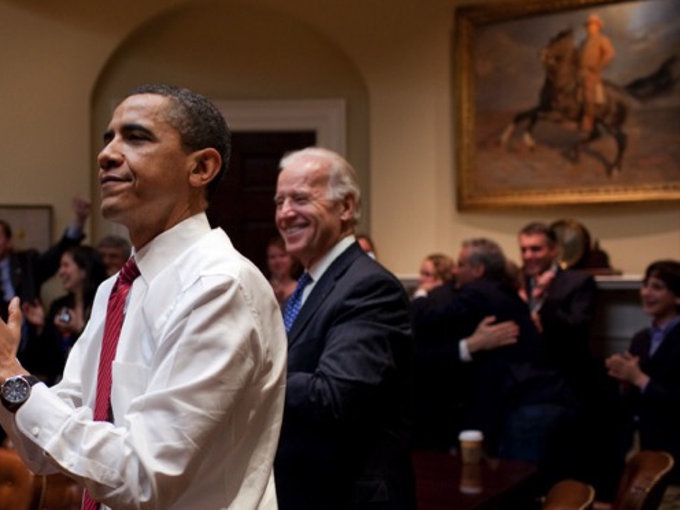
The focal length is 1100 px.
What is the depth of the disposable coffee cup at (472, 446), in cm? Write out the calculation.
Opposite edges: (470, 429), (470, 464)
Real size ≈ 11.3 cm
Size in the image = 464 - 429 = 35 px
Depth = focal length * real size / size in the image = 1100 * 11.3 / 35 = 355.1 cm
